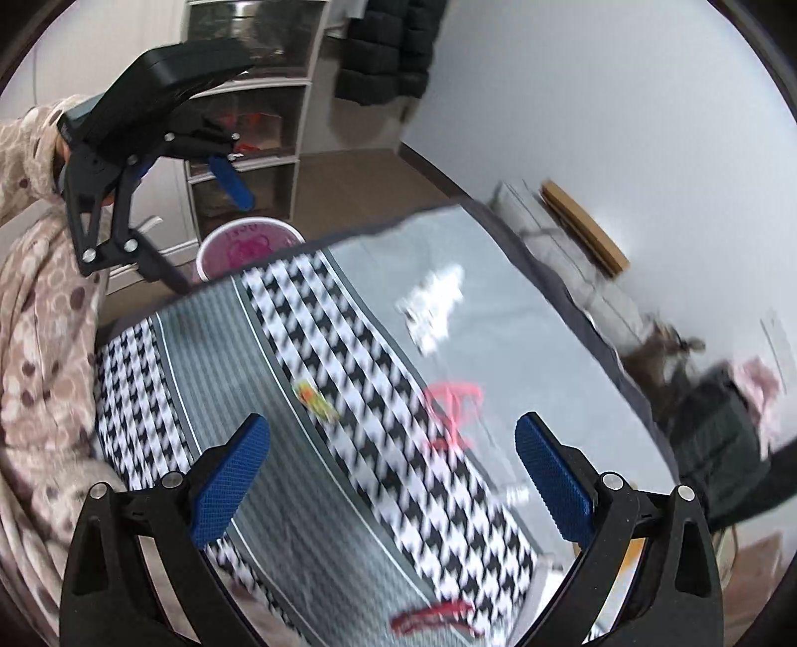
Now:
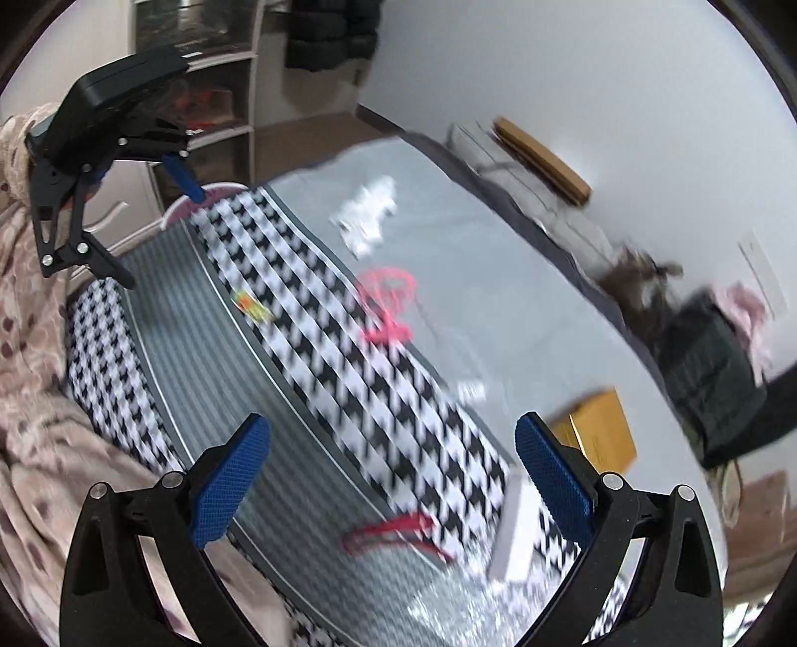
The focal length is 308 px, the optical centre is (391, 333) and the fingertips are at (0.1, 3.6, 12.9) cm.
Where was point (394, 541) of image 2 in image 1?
[435, 623]
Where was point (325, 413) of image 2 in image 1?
[388, 517]
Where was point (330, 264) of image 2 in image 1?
[395, 359]
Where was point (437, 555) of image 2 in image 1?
[468, 631]
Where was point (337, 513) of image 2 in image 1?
[389, 599]
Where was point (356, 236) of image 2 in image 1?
[423, 330]
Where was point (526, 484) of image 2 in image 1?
[550, 571]
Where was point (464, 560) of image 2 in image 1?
[489, 634]
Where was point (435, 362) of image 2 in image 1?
[489, 467]
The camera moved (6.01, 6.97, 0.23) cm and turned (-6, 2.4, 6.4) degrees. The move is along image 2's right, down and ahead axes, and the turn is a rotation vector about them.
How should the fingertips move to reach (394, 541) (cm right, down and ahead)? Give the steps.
In image 1: (435, 623)
Lens distortion: too large to triangulate
Depth by eye ≈ 22.0 cm
Right of the camera ≈ 0.3 cm
Down from the camera ≈ 17.8 cm
From the fingertips = (right, down, depth) - fingertips = (0.3, 17.8, 22.0) - (0.1, 3.6, 12.9) = (0.2, 14.2, 9.1) cm
Would the fingertips close on that exact spot? no
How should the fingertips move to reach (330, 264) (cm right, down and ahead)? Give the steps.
In image 1: (395, 359)
Lens distortion: small
Without the rotation = (395, 359) rotated by (6, -2.4, -6.4) degrees = (383, 327)
Parallax in y = 327 - 264 = 63 px
Pixels from centre = 327 - 333 = -6 px
Depth = (focal length · move down - pixels from centre · move ahead) / parallax = (308 · 6.97 - (-6) · 0.23) / 63 = (2146.76 - (-1.38)) / 63 = 2148.14 / 63 = 34.1 cm
Right of the camera ≈ -7.0 cm
Down from the camera ≈ -7.9 cm
From the fingertips = (right, down, depth) - fingertips = (-7.0, -7.9, 34.1) - (0.1, 3.6, 12.9) = (-7.1, -11.5, 21.2) cm
Would the fingertips close on that exact spot? no
